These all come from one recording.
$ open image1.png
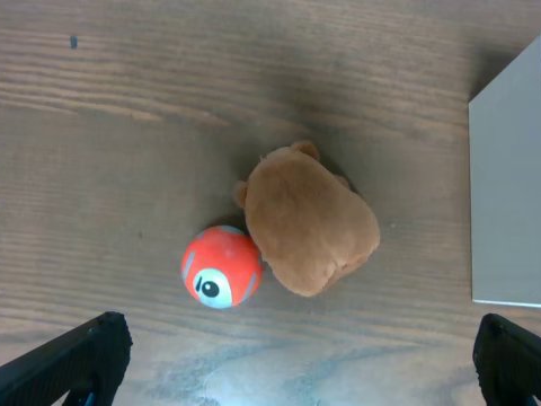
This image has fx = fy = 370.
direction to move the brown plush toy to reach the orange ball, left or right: left
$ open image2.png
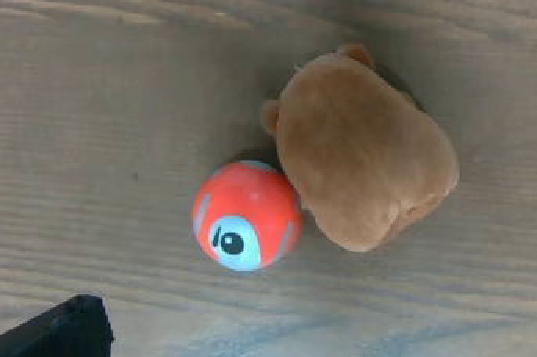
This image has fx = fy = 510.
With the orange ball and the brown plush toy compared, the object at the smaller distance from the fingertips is the brown plush toy.
